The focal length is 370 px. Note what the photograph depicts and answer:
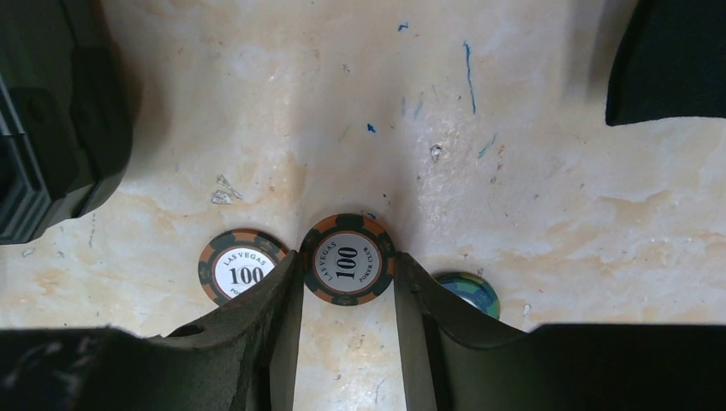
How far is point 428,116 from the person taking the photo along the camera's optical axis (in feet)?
0.443

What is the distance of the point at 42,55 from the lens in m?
0.092

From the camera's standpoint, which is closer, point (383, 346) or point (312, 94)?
point (312, 94)

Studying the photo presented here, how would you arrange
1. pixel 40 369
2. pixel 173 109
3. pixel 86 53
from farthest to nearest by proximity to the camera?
pixel 173 109, pixel 86 53, pixel 40 369

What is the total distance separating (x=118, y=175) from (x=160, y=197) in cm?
2.8

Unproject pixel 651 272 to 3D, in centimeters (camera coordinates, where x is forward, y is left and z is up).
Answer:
(16.0, -12.6, -2.8)

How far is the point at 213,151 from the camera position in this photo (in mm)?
138

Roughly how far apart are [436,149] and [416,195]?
1.9 centimetres

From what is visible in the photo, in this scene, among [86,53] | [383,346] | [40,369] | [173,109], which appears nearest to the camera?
[40,369]

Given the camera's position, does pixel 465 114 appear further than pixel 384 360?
No

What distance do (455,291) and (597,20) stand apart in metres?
0.111

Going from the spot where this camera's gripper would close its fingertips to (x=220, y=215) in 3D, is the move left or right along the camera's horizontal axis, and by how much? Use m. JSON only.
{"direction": "left", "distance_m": 0.053}

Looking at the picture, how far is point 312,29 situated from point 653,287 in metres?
0.179

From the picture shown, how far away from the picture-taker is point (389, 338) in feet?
0.556

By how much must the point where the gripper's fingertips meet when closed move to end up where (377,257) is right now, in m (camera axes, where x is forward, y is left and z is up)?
(0.001, -0.010, 0.001)

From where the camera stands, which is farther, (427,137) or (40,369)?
(427,137)

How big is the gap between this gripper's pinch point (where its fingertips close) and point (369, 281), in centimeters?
1.2

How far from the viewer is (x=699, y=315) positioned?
6.61 inches

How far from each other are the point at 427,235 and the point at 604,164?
0.074 m

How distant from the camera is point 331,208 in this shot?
147 millimetres

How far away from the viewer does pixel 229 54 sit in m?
0.127

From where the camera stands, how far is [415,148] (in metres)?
0.139

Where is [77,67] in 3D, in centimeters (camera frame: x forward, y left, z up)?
(10.3, 8.1, 4.0)

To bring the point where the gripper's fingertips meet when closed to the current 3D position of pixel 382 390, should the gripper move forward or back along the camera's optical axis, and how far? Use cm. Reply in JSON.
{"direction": "forward", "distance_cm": 3.2}

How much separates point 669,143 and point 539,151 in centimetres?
5.0

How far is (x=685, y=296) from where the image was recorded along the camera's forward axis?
16.4 cm

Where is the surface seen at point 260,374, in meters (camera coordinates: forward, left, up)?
(0.072, 0.020, -0.032)
